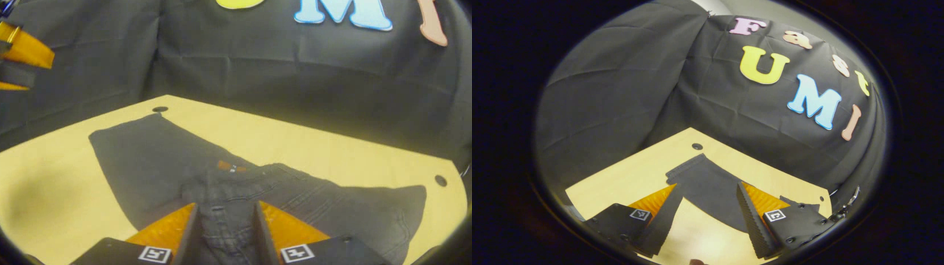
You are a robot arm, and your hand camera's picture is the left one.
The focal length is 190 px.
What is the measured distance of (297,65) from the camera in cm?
56.3

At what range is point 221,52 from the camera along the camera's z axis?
71.8 cm

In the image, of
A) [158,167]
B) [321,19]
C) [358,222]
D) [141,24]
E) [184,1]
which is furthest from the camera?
[141,24]

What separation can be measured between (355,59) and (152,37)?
45.09 inches

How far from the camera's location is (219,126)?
0.486 metres

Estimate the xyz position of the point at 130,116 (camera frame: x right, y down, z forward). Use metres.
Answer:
(-0.364, -0.058, 0.548)

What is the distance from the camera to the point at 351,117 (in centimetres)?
51.8

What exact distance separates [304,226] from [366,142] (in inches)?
17.61

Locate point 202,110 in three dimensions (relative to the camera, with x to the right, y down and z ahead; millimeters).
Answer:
(-117, -86, 612)

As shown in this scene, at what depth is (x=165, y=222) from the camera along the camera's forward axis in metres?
0.103

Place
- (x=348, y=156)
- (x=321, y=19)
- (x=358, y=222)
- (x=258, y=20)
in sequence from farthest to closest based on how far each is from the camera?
(x=258, y=20) > (x=321, y=19) > (x=348, y=156) > (x=358, y=222)

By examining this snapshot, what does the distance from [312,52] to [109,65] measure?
1129 millimetres

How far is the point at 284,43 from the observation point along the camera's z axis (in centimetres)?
56.0

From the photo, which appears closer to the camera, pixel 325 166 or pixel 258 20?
pixel 325 166

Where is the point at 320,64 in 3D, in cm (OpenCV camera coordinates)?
(28.5, -25.1, 51.6)

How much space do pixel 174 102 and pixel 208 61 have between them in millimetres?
270

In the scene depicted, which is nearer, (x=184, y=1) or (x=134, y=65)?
(x=184, y=1)

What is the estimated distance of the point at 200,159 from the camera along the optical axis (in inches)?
12.75

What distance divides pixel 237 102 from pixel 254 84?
0.379ft

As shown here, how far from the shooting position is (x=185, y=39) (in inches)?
31.71

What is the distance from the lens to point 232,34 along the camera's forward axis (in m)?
0.661

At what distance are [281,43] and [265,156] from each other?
48.0cm

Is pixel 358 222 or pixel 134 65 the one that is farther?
pixel 134 65
